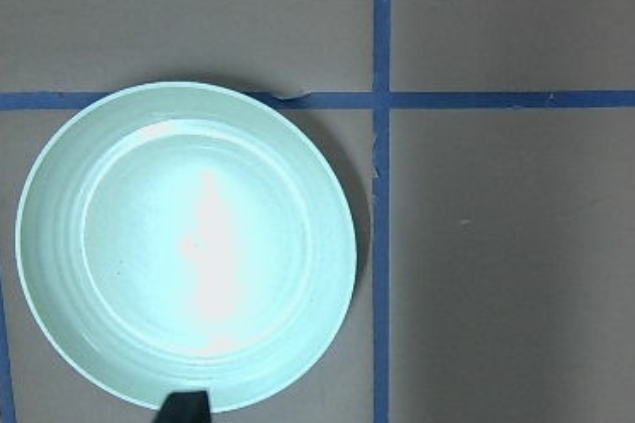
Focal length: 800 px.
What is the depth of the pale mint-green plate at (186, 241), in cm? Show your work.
Physical size ≈ 19.4 cm
Edge pixels: (15, 236), (353, 254)
Apparent size = √((353 − 15)² + (254 − 236)²) = 338 px
Depth = focal length × physical size / apparent size = 800 × 19.4 / 338 = 45.9 cm
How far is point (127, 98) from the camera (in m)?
0.444
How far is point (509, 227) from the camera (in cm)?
48.0
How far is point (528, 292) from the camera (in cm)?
48.8
